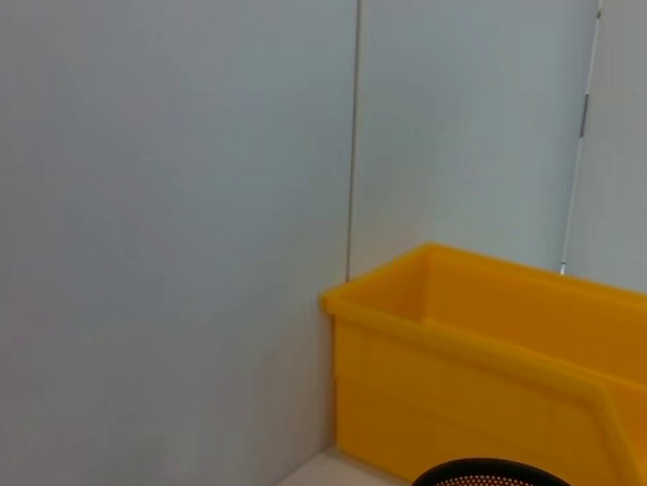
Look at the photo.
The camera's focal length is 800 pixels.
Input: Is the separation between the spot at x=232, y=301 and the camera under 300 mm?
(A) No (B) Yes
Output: A
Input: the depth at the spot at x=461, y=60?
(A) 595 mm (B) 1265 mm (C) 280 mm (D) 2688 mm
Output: A
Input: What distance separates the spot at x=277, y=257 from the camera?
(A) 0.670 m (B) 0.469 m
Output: B
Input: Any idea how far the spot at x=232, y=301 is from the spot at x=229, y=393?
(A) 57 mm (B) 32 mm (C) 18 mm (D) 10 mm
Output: A
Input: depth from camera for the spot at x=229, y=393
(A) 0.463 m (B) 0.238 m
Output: A
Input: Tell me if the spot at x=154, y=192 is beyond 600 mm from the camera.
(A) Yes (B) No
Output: B
